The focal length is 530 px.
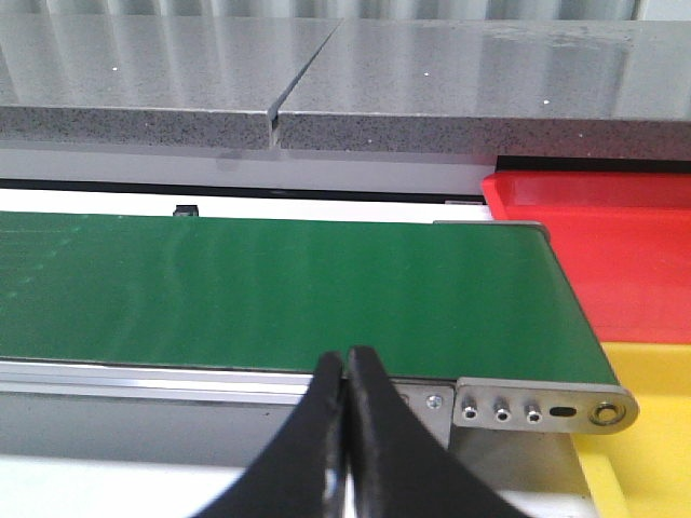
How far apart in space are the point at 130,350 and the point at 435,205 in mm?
361

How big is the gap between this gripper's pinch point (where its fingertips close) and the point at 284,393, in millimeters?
145

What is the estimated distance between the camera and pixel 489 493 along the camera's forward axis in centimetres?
6.4

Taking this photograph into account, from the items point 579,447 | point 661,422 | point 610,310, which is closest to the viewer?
point 579,447

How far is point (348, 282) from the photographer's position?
1.024ft

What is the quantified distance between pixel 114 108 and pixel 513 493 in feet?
1.563

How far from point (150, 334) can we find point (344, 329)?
0.100 metres

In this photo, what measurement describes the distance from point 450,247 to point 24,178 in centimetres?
49.9

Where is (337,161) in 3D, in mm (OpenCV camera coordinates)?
(-5, -87, 543)

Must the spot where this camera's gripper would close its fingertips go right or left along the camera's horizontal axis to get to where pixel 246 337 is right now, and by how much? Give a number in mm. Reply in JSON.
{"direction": "left", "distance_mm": 52}

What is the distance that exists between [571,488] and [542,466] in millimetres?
16

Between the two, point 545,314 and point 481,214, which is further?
point 481,214

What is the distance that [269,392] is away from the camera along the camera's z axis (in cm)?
25.4

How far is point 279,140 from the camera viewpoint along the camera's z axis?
52.9 centimetres

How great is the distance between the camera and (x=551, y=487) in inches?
10.73

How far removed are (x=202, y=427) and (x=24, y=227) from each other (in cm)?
20.8

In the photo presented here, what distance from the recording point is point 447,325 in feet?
0.909

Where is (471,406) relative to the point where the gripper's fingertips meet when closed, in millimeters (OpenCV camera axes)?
(56, 41, 128)

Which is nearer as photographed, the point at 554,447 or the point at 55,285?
the point at 554,447

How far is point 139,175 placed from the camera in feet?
1.897

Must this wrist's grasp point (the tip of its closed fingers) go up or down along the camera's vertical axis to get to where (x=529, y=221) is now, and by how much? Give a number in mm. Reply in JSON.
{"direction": "up", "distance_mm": 49}

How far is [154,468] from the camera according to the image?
0.944 ft

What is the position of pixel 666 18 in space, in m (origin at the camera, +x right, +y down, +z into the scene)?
(0.612, -0.429, 1.009)

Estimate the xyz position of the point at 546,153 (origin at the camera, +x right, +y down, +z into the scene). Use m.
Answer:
(0.193, -0.087, 0.504)

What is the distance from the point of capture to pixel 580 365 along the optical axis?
0.251 meters

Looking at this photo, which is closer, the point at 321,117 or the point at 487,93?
the point at 321,117

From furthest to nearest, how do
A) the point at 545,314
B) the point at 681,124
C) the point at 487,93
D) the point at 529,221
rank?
the point at 487,93, the point at 681,124, the point at 529,221, the point at 545,314
